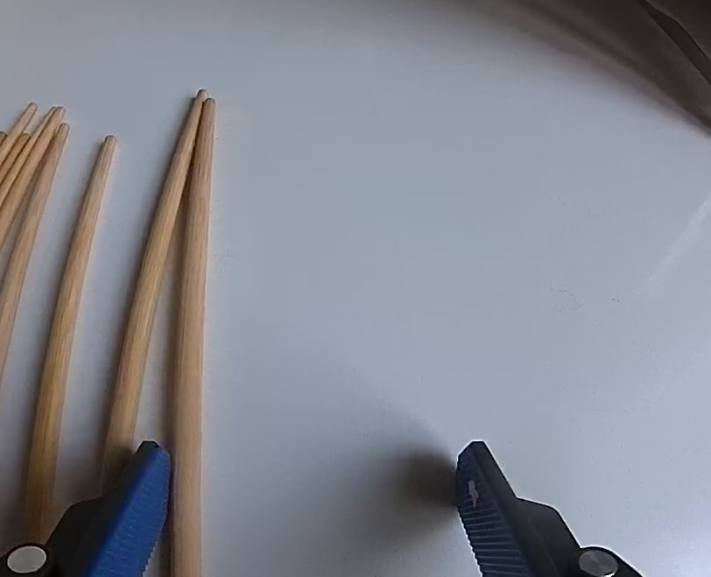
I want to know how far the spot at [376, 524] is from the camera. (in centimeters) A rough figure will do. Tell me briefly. 12 centimetres.
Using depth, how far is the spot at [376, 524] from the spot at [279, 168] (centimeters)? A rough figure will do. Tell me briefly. Around 12 centimetres, point to point.
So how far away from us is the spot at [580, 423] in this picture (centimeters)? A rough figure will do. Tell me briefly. Approximately 13 centimetres.
